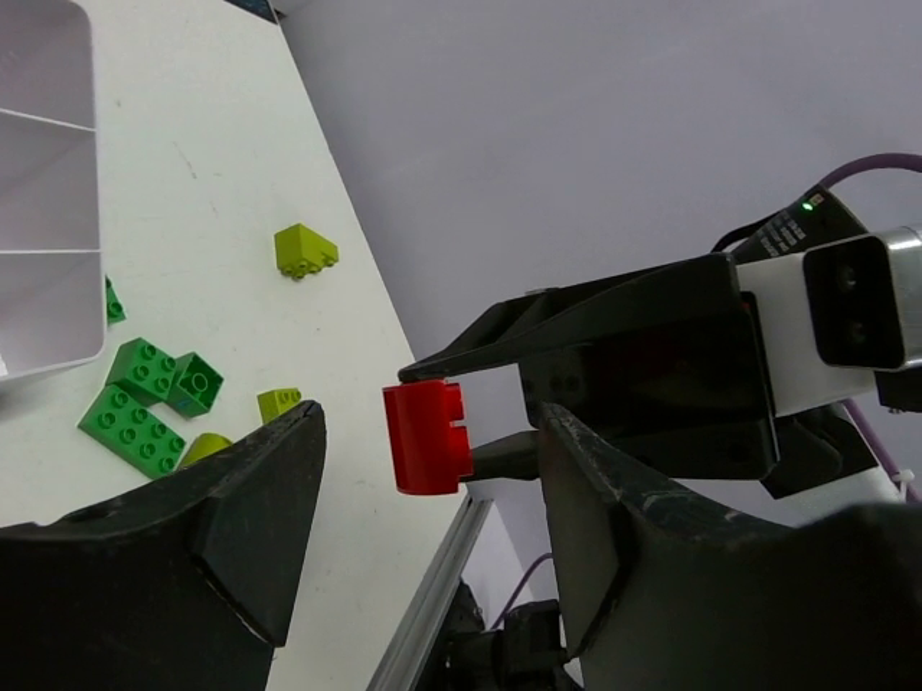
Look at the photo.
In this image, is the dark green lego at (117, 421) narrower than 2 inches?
Yes
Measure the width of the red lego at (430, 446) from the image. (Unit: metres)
0.022 metres
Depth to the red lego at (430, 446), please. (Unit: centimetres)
15.9 centimetres
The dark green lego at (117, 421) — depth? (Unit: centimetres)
33.9 centimetres
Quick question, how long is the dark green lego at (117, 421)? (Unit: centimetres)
6.4 centimetres
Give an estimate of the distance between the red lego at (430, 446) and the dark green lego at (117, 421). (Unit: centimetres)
26.6 centimetres
